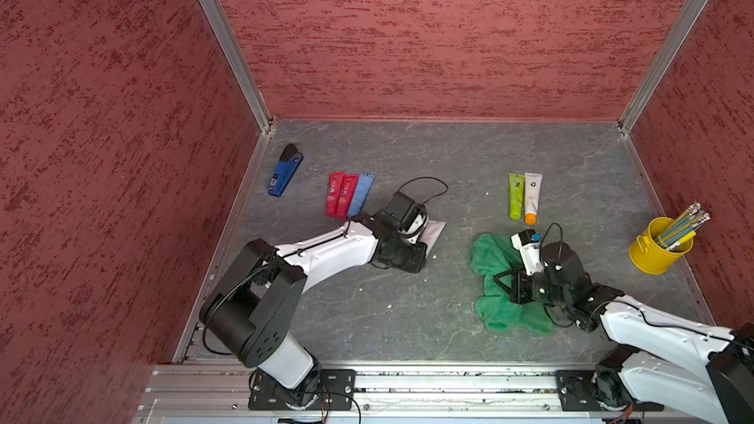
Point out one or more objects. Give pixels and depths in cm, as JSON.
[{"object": "blue stapler", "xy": [290, 160], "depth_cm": 112.5}, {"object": "white tube orange cap", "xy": [533, 181], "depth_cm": 106.9}, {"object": "yellow cup", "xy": [646, 254], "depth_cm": 86.9}, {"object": "pencils in cup", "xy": [683, 229], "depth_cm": 84.0}]
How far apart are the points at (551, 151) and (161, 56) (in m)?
1.026
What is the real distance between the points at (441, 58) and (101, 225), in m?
0.833
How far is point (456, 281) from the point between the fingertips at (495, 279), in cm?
9.2
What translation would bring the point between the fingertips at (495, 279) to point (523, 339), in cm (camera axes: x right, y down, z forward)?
5.3, 11.5, -4.6
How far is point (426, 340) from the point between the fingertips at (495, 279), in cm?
20.1
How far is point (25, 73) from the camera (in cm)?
52.5
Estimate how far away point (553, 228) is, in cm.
99.6
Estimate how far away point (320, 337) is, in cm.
81.8
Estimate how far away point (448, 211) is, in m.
1.025
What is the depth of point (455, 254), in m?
0.944
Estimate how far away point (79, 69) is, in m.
0.602
